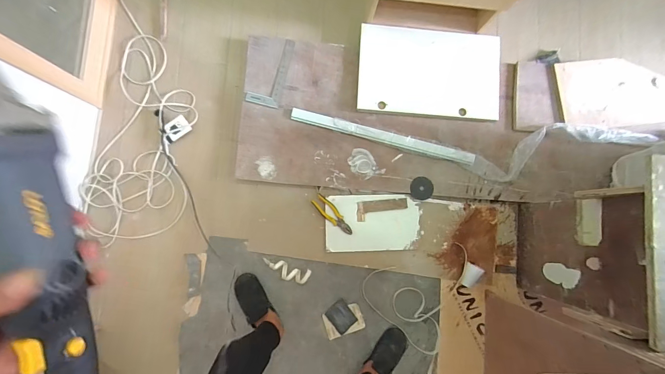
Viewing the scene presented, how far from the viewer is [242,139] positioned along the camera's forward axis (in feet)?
4.217

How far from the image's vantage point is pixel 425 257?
1357mm

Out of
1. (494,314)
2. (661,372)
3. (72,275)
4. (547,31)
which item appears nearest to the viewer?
(72,275)

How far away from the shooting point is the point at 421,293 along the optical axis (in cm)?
133.5

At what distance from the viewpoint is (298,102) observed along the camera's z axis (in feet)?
4.368

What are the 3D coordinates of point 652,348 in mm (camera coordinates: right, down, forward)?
(754, 381, 751)

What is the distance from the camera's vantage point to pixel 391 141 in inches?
52.65

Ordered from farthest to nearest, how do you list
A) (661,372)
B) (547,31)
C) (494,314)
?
1. (547,31)
2. (494,314)
3. (661,372)

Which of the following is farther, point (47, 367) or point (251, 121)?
point (251, 121)

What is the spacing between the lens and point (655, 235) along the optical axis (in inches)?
30.71

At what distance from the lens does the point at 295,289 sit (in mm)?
1311

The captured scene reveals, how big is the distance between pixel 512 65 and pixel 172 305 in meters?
1.766

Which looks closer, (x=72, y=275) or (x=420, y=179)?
(x=72, y=275)

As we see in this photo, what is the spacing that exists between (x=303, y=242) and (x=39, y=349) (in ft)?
3.580

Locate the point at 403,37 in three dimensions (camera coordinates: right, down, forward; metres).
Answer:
(0.293, -0.616, 1.309)

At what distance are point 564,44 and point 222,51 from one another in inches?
60.76

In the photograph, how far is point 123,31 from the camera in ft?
4.536

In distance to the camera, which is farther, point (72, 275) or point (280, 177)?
point (280, 177)

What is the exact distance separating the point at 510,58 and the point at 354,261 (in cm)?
113.8

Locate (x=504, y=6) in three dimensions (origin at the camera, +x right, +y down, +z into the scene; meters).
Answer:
(0.656, -0.688, 1.212)

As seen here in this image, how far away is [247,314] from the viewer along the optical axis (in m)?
1.263

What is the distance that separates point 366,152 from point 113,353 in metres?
1.304

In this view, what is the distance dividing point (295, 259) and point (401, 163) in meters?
0.604
